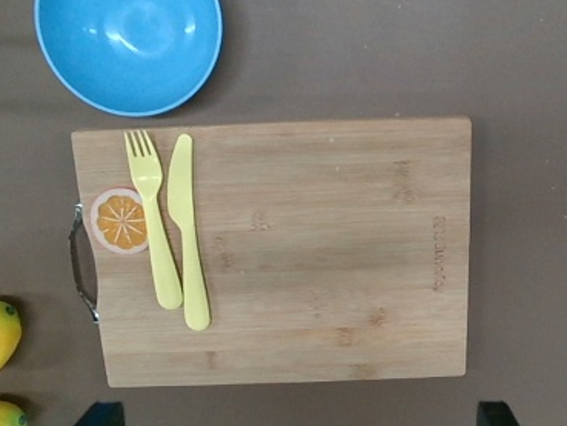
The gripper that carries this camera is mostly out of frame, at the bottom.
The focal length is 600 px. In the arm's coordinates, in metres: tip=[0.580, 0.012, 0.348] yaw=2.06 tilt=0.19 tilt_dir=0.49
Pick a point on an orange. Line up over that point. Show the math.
Orange: pixel (117, 225)
Where the gripper would land: (326, 151)
Error right in the picture ~ -0.177 m
Error up in the picture ~ -0.058 m
Picture right, in the arm's axes = (cos(yaw), sin(yaw)) = (cos(2.06), sin(2.06)) = (-0.470, 0.883)
Picture up, in the arm's axes = (-sin(yaw), cos(yaw)) = (-0.883, -0.470)
Move = error right * picture right + error up * picture up = -0.177 * (-0.470, 0.883) + (-0.058) * (-0.883, -0.470) = (0.134, -0.129) m
New position = tip + move = (0.580, 0.012) + (0.134, -0.129) = (0.714, -0.117) m
Distance to move = sqrt(0.134**2 + (-0.129)**2) = 0.186 m
Already lined up (within 0.02 m)? 0.186 >= 0.02, so no
